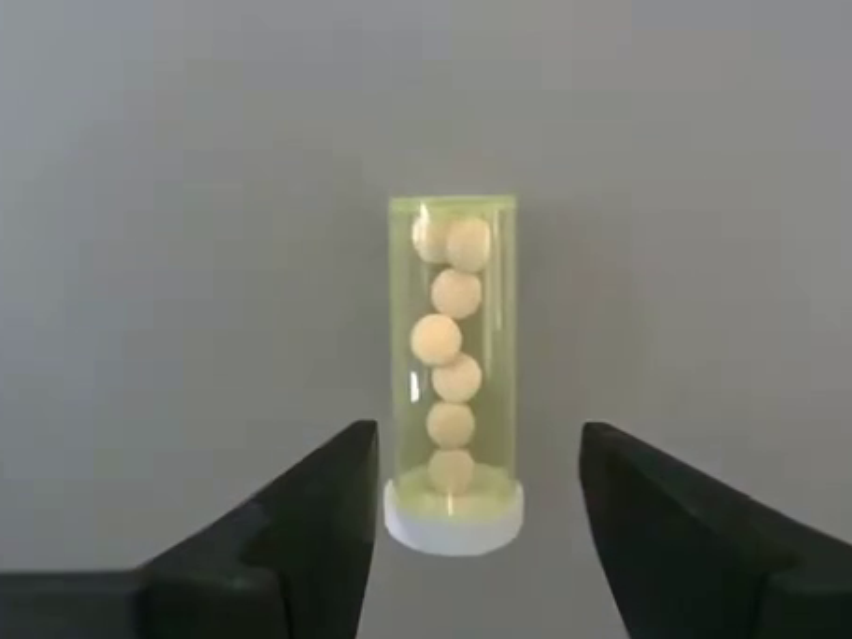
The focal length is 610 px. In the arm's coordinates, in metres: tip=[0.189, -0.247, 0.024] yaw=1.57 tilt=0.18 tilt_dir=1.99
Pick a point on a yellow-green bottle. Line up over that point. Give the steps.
Yellow-green bottle: pixel (458, 376)
Spot straight below the gripper: (472, 428)
Gap right in the picture ≈ -0.003 m
Gap up in the picture ≈ 0.011 m
Picture right, in the arm's axes = (cos(yaw), sin(yaw)) = (cos(1.57), sin(1.57)) = (0.001, 1.000)
Picture up, in the arm's axes = (-sin(yaw), cos(yaw)) = (-1.000, 0.001)
Move = gap right · picture right + gap up · picture up = -0.003 · (0.001, 1.000) + 0.011 · (-1.000, 0.001) = (-0.011, -0.003) m
Goal = tip + move = (0.189, -0.247) + (-0.011, -0.003) = (0.178, -0.250) m
Length of the move = √((-0.011)² + (-0.003)²) = 0.011 m
Lined up to begin with (within 0.02 m)? 0.011 < 0.02, so yes
